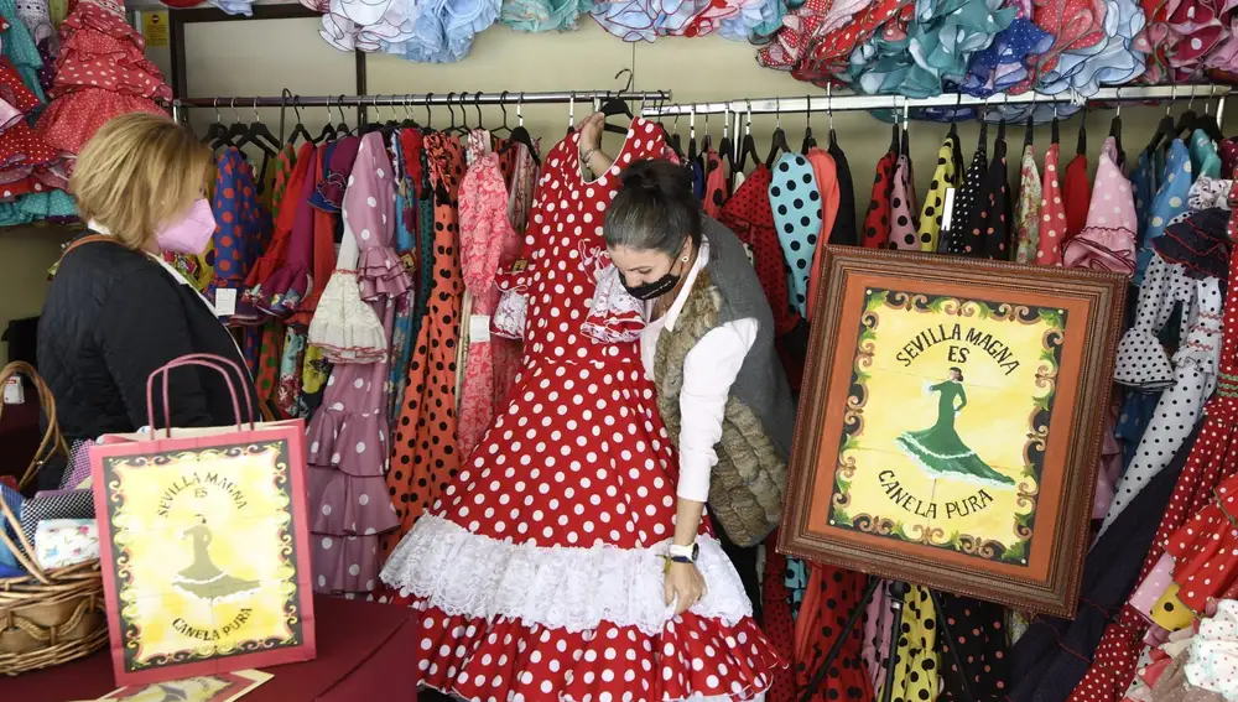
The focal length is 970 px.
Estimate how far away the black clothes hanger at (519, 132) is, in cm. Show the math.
Opposite edges: (517, 99), (539, 163)
Real span ≈ 20.2 cm
Apparent span = √((539 − 517)² + (163 − 99)²) = 68 px
Distance from the camera = focal length × real span / apparent span = 970 × 20.2 / 68 = 288.1 cm
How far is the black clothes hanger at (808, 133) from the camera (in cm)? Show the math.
Opposite edges: (810, 95), (805, 155)
Real span ≈ 16.4 cm
Apparent span = √((810 − 805)² + (155 − 95)²) = 60 px
Distance from the camera = focal length × real span / apparent span = 970 × 16.4 / 60 = 265.1 cm
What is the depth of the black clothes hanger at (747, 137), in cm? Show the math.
Opposite edges: (751, 103), (740, 173)
Real span ≈ 19.8 cm
Apparent span = √((751 − 740)² + (173 − 103)²) = 71 px
Distance from the camera = focal length × real span / apparent span = 970 × 19.8 / 71 = 270.5 cm
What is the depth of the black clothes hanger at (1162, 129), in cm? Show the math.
Opposite edges: (1168, 110), (1145, 151)
Real span ≈ 11.6 cm
Apparent span = √((1168 − 1145)² + (151 − 110)²) = 47 px
Distance from the camera = focal length × real span / apparent span = 970 × 11.6 / 47 = 239.4 cm
